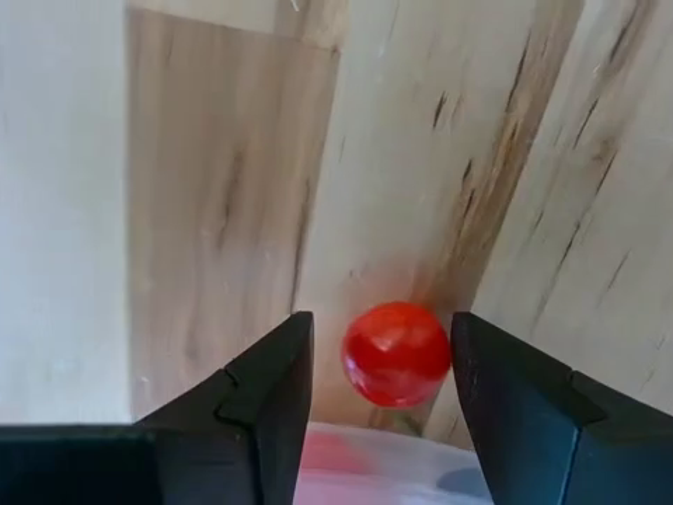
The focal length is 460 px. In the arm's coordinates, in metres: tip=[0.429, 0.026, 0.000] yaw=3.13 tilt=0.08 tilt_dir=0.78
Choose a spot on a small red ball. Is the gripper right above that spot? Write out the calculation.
Small red ball: pixel (394, 352)
Going straight down, the gripper lands at: (391, 336)
Gap right in the image ≈ 0.001 m
Gap up in the image ≈ 0.000 m
Image right, in the arm's axes = (cos(yaw), sin(yaw)) = (cos(3.13), sin(3.13)) = (-1.000, 0.012)
Image up, in the arm's axes = (-sin(yaw), cos(yaw)) = (-0.012, -1.000)
Move = gap right · image right + gap up · image up = 0.001 · (-1.000, 0.012) + 0.000 · (-0.012, -1.000) = (-0.001, 0.000) m
Goal = tip + move = (0.429, 0.026) + (-0.001, 0.000) = (0.428, 0.026) m
Length of the move = √((-0.001)² + 0.000²) = 0.001 m
Lined up (within 0.02 m)? 0.001 < 0.02, so yes
